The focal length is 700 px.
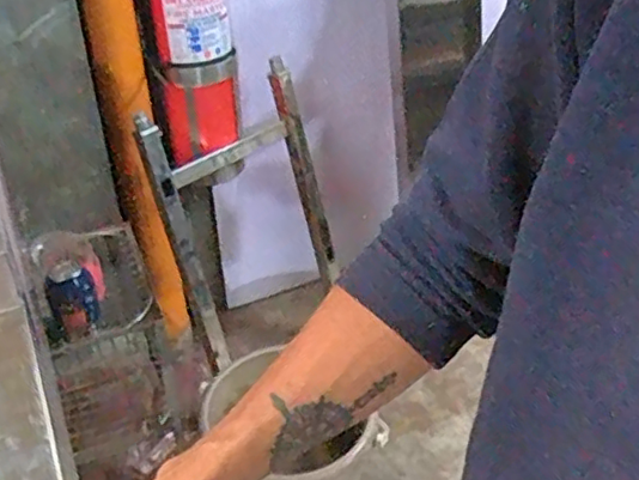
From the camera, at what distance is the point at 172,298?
1.660 metres

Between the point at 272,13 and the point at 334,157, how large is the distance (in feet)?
1.299

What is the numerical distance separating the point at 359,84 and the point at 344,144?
15.1cm

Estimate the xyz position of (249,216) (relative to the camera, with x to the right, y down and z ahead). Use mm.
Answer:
(-181, -62, 1810)

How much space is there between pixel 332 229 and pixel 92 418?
0.717m

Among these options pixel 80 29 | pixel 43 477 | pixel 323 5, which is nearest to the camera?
pixel 43 477

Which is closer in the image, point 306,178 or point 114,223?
point 114,223

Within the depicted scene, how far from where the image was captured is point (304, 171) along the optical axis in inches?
65.97

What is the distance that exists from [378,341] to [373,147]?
4.652 feet

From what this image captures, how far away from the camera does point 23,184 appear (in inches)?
50.96

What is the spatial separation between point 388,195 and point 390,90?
11.07 inches

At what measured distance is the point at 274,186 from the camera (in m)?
1.829

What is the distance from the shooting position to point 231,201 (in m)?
1.749

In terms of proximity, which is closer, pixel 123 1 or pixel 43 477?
pixel 43 477

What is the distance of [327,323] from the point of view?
0.419 meters

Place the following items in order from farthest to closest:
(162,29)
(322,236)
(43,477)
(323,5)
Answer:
(322,236), (323,5), (162,29), (43,477)

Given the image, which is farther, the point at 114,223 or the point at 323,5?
the point at 323,5

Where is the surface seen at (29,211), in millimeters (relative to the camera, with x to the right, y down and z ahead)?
(-554, -55, 1321)

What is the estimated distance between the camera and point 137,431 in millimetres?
1552

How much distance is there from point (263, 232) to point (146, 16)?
0.679m

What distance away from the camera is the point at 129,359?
1596 millimetres

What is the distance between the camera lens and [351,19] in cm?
164.3

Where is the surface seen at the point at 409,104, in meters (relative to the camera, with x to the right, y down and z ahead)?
(0.224, -0.335, 1.729)
